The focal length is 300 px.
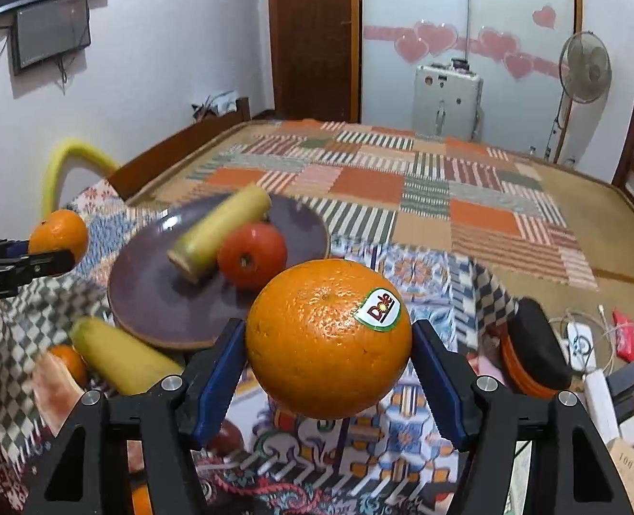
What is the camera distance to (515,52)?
1210 mm

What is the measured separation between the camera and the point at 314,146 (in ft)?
3.198

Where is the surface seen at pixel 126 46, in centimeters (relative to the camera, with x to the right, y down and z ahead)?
(-100.7, -108.4, 100.3)

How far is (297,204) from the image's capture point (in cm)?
27.9

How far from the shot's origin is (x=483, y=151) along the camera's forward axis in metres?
0.978

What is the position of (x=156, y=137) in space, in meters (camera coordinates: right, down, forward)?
(-0.949, -0.696, 1.454)

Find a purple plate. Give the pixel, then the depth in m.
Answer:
(153, 289), 0.219 m

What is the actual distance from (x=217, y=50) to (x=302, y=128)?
1331mm

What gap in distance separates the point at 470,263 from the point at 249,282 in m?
0.189

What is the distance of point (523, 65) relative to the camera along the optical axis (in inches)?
48.68

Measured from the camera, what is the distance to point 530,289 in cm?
45.0

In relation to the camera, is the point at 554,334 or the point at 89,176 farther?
the point at 89,176

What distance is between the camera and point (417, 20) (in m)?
1.341

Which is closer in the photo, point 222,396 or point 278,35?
point 222,396

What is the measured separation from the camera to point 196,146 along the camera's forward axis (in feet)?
3.354

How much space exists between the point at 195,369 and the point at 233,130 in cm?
129.9

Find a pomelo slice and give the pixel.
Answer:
(55, 385)

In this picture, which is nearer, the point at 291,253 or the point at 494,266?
the point at 291,253

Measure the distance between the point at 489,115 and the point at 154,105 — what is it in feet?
6.853
